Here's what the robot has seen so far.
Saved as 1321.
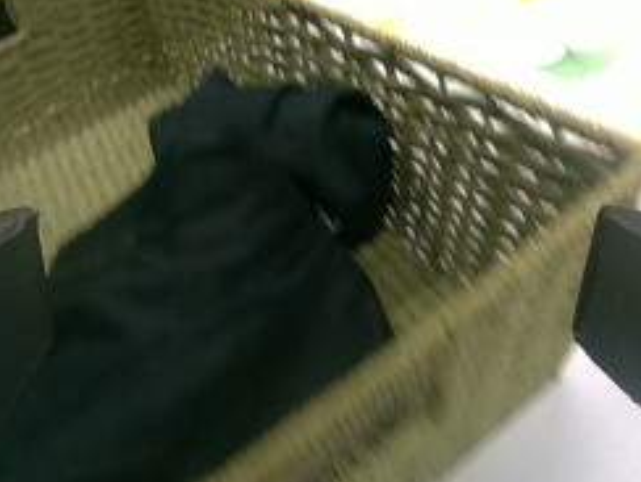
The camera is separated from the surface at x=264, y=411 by 20.2cm.
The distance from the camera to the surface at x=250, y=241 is 20.8cm.
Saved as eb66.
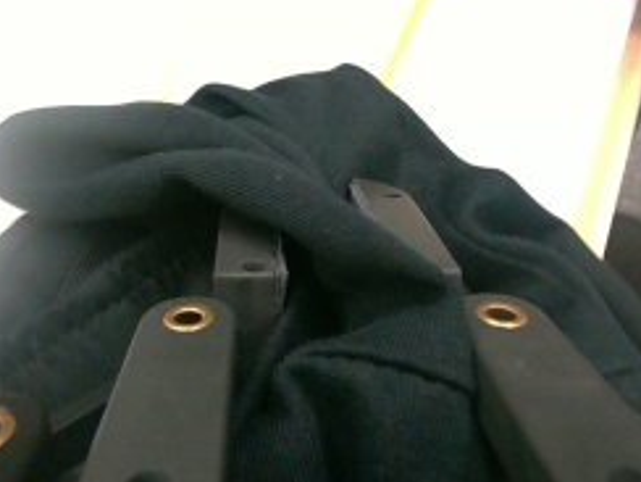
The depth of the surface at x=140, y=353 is 6.8cm.
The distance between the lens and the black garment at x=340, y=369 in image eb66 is 7.5cm.
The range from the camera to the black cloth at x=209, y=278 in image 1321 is 20.1cm.
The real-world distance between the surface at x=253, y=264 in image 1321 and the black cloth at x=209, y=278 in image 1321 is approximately 1.7cm.
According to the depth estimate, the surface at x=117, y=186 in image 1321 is 36.6cm from the camera.
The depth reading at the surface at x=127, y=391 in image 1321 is 18.8cm.
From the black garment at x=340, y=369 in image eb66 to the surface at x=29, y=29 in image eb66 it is 30.5cm.
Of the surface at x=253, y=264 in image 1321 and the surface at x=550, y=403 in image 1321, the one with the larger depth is the surface at x=550, y=403 in image 1321.
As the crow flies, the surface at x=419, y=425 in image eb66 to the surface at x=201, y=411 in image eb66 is 2.6cm.
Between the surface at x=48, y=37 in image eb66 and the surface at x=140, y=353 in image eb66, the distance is 28.4cm.
